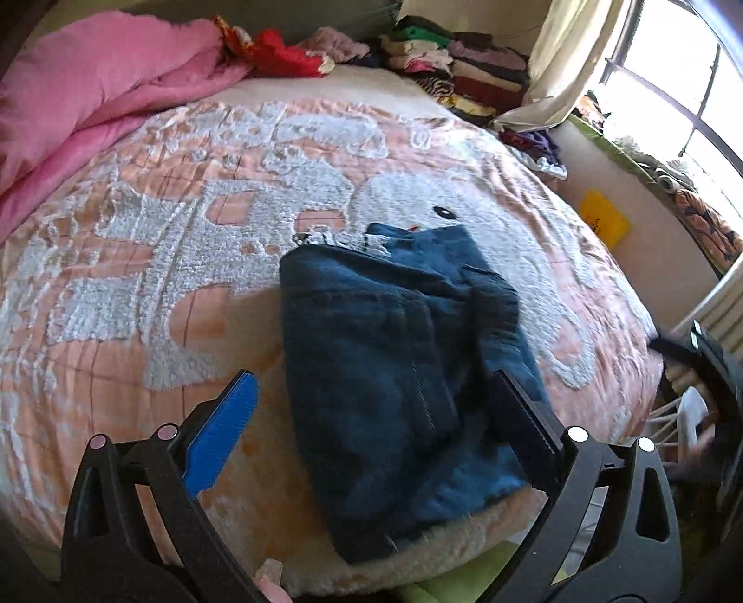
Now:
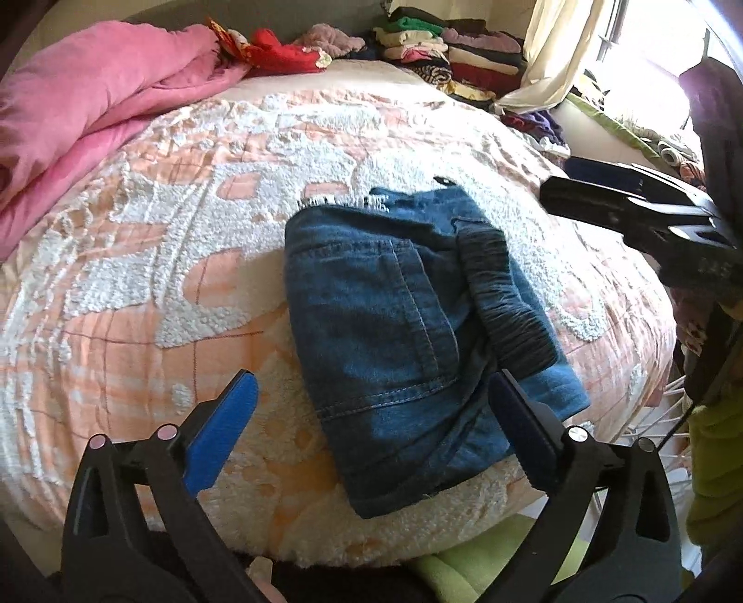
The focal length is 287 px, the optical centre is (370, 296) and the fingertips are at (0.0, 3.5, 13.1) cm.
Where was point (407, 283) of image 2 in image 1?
[410, 344]
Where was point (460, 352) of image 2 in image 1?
[458, 417]
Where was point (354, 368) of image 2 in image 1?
[348, 427]
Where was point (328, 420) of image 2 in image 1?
[317, 472]
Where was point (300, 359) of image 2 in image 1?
[292, 412]
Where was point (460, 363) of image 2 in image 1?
[457, 426]
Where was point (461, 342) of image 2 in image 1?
[460, 406]
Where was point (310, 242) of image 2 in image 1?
[309, 288]
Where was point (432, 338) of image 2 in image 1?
[430, 404]
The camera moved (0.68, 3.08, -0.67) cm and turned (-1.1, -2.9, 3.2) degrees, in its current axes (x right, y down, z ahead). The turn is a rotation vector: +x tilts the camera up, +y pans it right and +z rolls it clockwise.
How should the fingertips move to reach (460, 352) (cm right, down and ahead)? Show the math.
In image 1: (458, 417)
Lens distortion: too large to triangulate
Depth ≈ 14.1 cm
Right of the camera ≈ 4.6 cm
Down from the camera ≈ 2.9 cm
From the fingertips = (right, down, depth) - fingertips = (4.6, 2.9, 14.1) - (0.0, 3.5, 13.1) = (4.6, -0.6, 1.0) cm
If I closed now, would that point be between the fingertips? maybe
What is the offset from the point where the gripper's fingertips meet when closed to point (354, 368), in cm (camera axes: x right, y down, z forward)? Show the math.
In image 1: (348, 427)
Lens distortion: too large to triangulate
Depth ≈ 13.4 cm
Right of the camera = (x - centre x) * depth / focal length = (354 - 370) * 13.4 / 287 = -0.7 cm
Down from the camera = (y - centre y) * depth / focal length = (368 - 296) * 13.4 / 287 = 3.4 cm
From the fingertips = (right, down, depth) - fingertips = (-0.7, 3.4, 13.4) - (0.0, 3.5, 13.1) = (-0.7, -0.1, 0.3) cm
If I closed now, would that point be between the fingertips? yes
